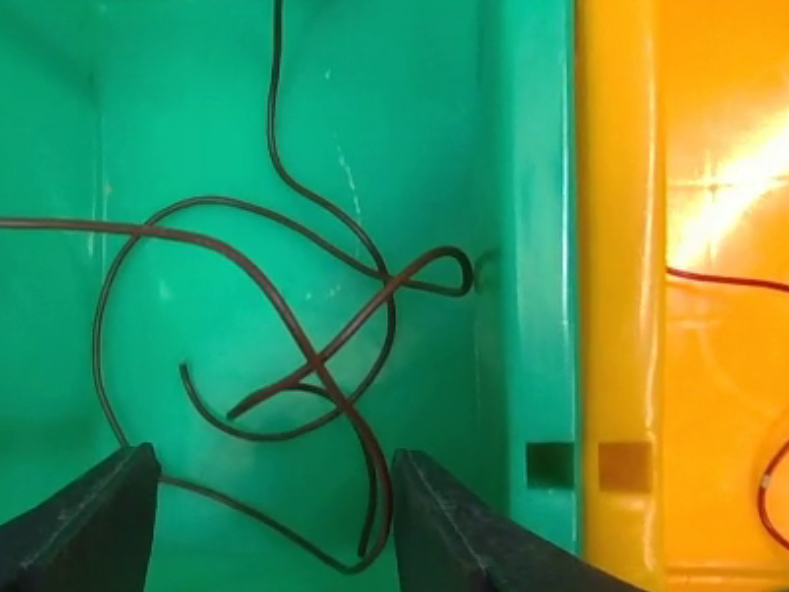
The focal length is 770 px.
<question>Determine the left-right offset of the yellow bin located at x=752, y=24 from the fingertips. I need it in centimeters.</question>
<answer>right by 10.7 cm</answer>
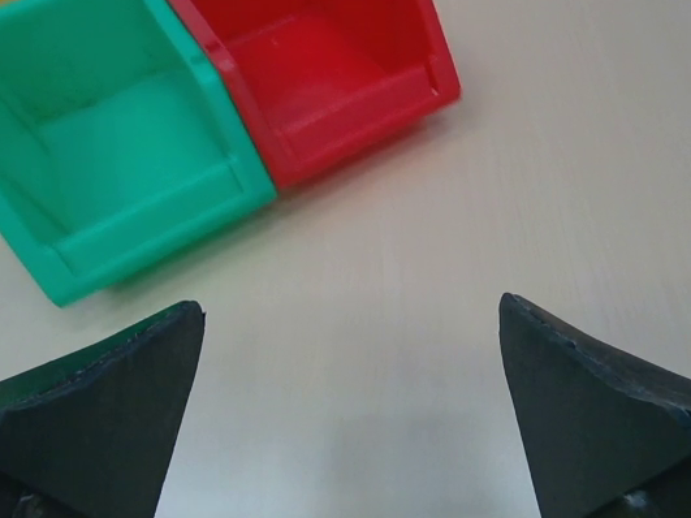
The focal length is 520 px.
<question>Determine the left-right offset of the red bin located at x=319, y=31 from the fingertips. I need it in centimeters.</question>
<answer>left by 2.8 cm</answer>
